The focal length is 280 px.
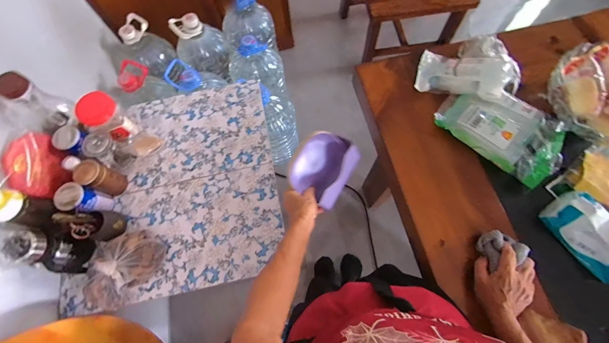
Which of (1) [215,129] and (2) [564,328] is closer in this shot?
(2) [564,328]

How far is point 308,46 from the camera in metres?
1.719

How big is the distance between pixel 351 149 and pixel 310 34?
1362 mm

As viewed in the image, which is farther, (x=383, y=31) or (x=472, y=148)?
(x=383, y=31)

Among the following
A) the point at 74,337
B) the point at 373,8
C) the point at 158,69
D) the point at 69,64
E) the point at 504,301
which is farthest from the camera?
the point at 373,8

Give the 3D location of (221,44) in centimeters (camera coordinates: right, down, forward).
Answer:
(-36.1, -54.9, 120.7)

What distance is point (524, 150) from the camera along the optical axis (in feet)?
1.887

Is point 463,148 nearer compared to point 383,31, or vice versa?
point 463,148

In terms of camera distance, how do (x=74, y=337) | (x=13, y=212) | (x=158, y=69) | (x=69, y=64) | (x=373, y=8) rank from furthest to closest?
(x=373, y=8)
(x=158, y=69)
(x=69, y=64)
(x=74, y=337)
(x=13, y=212)

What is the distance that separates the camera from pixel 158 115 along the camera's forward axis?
87.9 centimetres

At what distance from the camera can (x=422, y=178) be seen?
603mm

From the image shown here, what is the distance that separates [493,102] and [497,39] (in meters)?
0.176

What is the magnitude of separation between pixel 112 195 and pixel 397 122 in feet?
2.611

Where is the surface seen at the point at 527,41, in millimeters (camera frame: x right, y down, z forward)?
(571, -332, 715)

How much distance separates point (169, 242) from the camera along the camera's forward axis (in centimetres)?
75.3

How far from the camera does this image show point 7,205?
58.5 centimetres

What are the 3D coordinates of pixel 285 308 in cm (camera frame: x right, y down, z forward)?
(-2.6, 18.6, 37.7)

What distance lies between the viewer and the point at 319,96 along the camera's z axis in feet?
5.862

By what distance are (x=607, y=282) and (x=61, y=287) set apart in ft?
4.033

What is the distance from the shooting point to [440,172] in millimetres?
604

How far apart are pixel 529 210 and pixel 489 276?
24.7 cm

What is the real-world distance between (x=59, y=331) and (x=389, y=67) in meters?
0.980

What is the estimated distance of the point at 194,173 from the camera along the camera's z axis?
0.808m
